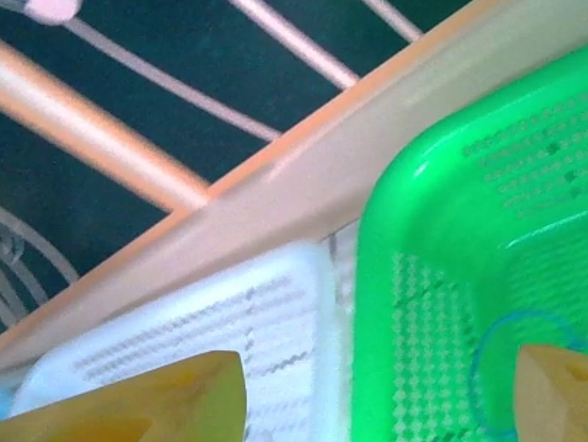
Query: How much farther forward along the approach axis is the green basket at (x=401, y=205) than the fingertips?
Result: The green basket at (x=401, y=205) is 22.6 centimetres ahead.
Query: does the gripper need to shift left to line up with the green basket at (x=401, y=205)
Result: No
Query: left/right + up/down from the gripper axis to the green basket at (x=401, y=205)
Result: Move 1.9 centimetres to the right and 9.9 centimetres down.
